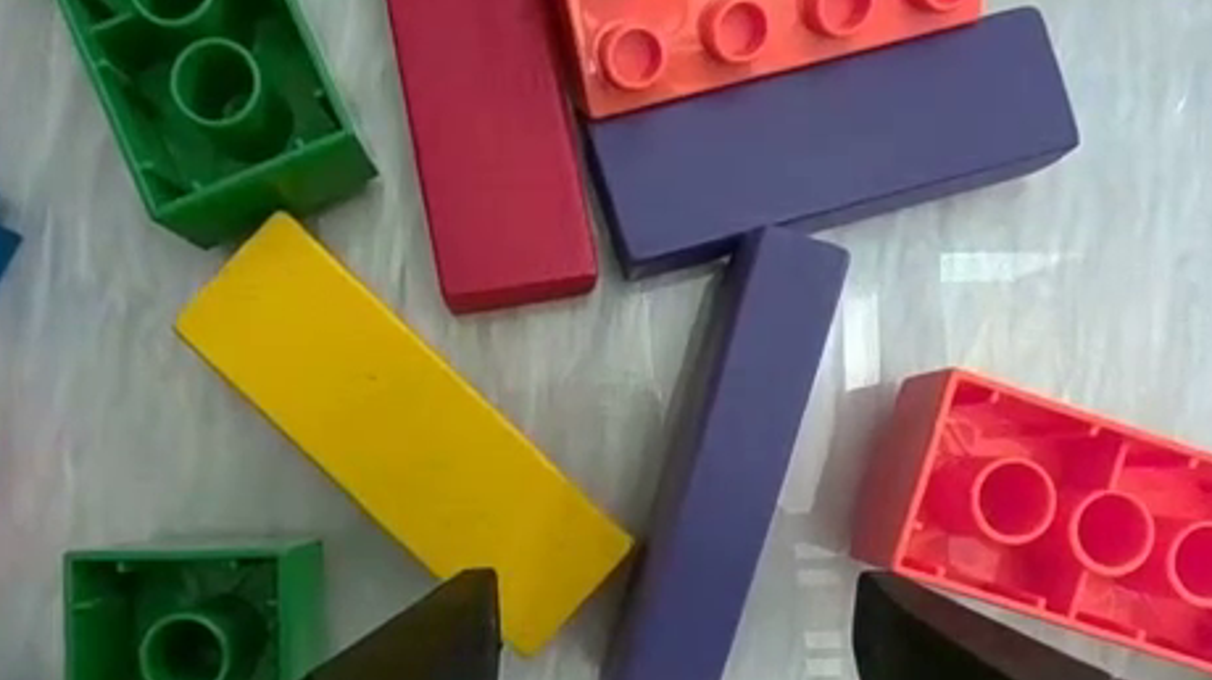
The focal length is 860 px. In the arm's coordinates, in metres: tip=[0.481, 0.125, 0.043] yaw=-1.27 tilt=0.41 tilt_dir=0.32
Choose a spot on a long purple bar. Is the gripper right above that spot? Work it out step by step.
Long purple bar: pixel (717, 483)
Spot straight below the gripper: (666, 594)
Gap right in the picture ≈ 0.008 m
Gap up in the picture ≈ 0.016 m
Picture right, in the arm's axes = (cos(yaw), sin(yaw)) = (cos(-1.27), sin(-1.27)) = (0.296, -0.955)
Picture up, in the arm's axes = (-sin(yaw), cos(yaw)) = (0.955, 0.296)
Move = gap right × picture right + gap up × picture up = 0.008 × (0.296, -0.955) + 0.016 × (0.955, 0.296) = (0.018, -0.003) m
Target = tip + move = (0.481, 0.125) + (0.018, -0.003) = (0.499, 0.122) m
Distance to move = √(0.018² + (-0.003)²) = 0.018 m
Lined up (within 0.02 m)? 0.018 < 0.02, so yes
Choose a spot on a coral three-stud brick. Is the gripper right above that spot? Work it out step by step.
Coral three-stud brick: pixel (1107, 525)
Spot straight below the gripper: (666, 594)
Gap right in the picture ≈ 0.069 m
Gap up in the picture ≈ 0.010 m
Picture right, in the arm's axes = (cos(yaw), sin(yaw)) = (cos(-1.27), sin(-1.27)) = (0.296, -0.955)
Picture up, in the arm's axes = (-sin(yaw), cos(yaw)) = (0.955, 0.296)
Move = gap right × picture right + gap up × picture up = 0.069 × (0.296, -0.955) + 0.010 × (0.955, 0.296) = (0.030, -0.063) m
Target = tip + move = (0.481, 0.125) + (0.030, -0.063) = (0.511, 0.062) m
Distance to move = √(0.030² + (-0.063)²) = 0.070 m
Lined up (within 0.02 m)? 0.070 ≥ 0.02, so no
